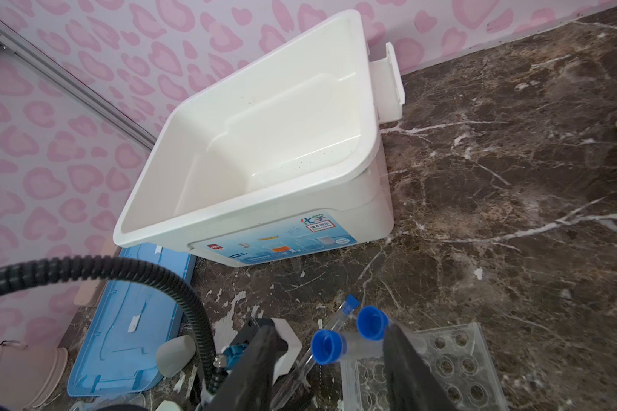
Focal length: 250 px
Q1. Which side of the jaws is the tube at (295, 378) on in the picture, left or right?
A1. left

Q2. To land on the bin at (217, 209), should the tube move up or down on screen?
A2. up

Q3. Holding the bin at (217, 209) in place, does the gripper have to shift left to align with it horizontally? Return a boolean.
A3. true

